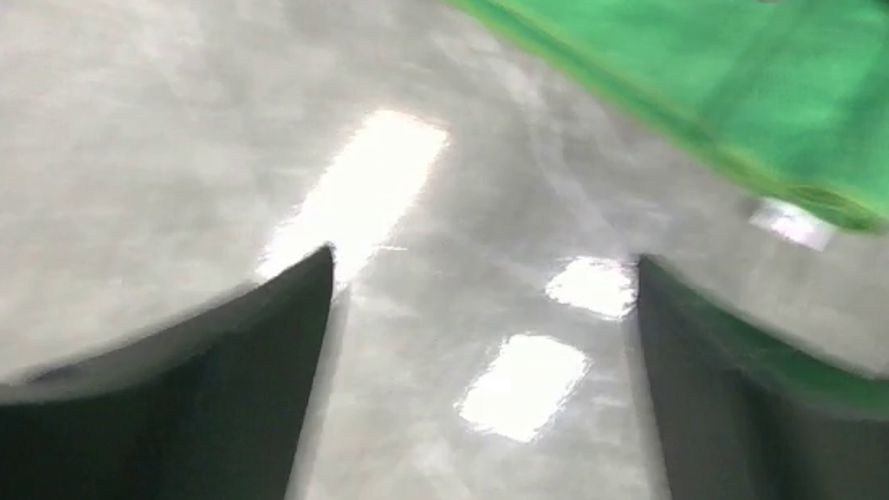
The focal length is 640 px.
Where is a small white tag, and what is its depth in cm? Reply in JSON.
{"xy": [795, 221], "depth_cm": 31.9}
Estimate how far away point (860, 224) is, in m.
0.277
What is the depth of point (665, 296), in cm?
12.3
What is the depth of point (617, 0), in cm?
31.0
